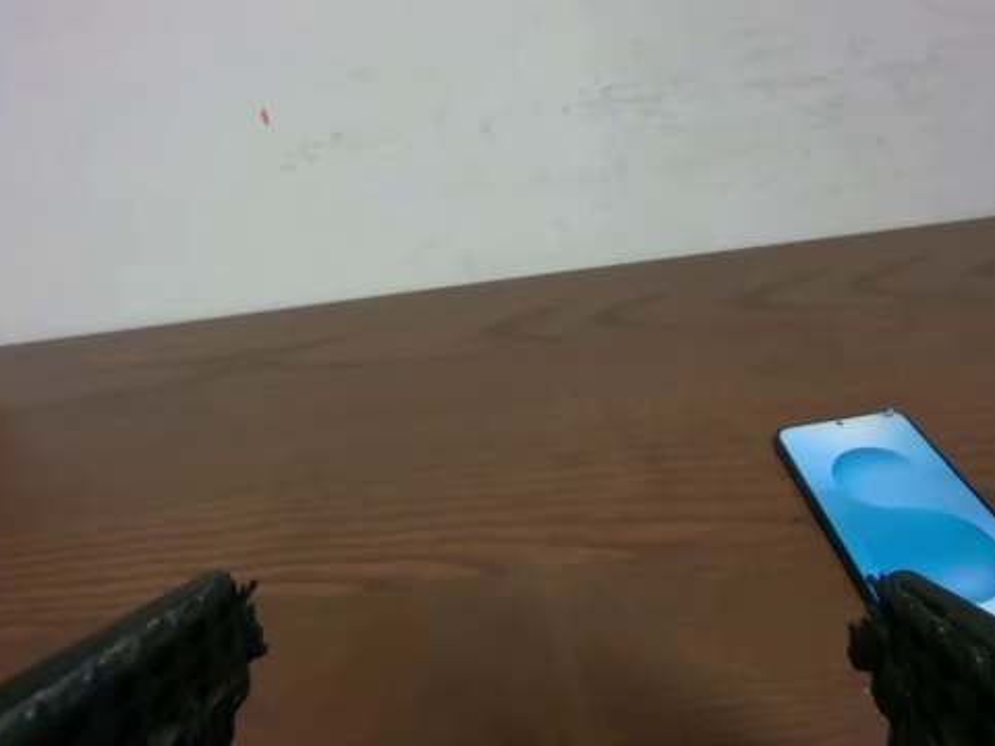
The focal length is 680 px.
Depth-wise, along the approach, the phone lies in front of the fingers by 17.7 cm.
The off-center distance of the phone from the gripper centerline is 16.5 cm right.
